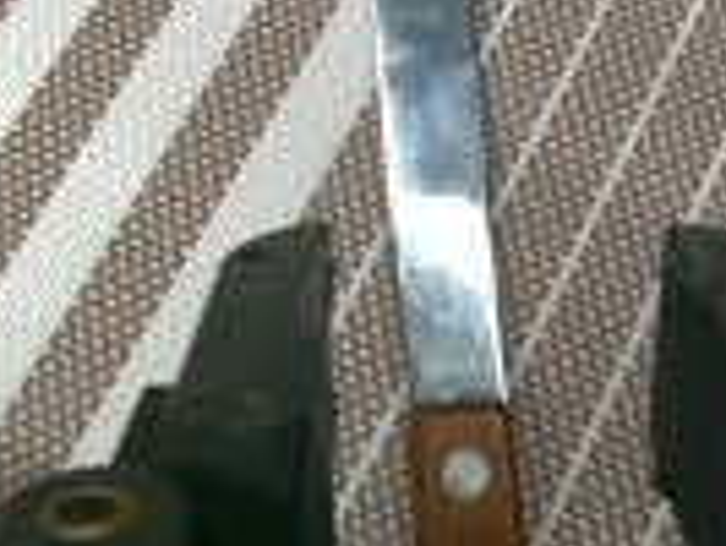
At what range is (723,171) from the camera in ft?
0.561

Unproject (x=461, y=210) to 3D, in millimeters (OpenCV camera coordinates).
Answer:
(14, -9, 164)

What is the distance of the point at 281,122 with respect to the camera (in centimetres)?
17.6

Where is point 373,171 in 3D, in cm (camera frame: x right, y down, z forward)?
(0.2, -1.5, 17.3)

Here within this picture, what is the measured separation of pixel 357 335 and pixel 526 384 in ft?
0.080

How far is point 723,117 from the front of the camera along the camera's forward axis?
0.173m

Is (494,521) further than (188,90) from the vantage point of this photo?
No

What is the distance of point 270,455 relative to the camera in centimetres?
7.2

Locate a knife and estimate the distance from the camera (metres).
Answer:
(444,204), 0.164 metres

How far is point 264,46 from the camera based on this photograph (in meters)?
0.179

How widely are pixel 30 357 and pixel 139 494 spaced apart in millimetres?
101

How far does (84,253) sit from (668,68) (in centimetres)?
9.0

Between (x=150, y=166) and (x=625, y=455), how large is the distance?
79mm

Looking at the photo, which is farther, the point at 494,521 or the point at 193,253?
the point at 193,253

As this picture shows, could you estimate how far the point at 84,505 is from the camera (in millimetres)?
71

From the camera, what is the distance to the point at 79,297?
0.554 ft

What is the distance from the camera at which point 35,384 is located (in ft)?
0.542

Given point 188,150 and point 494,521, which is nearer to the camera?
point 494,521
